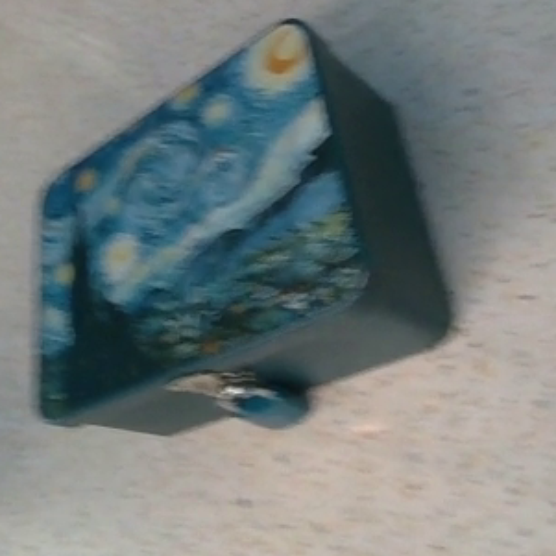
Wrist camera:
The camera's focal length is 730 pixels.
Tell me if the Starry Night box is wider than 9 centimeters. Yes.
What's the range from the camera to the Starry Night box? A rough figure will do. 27 centimeters.
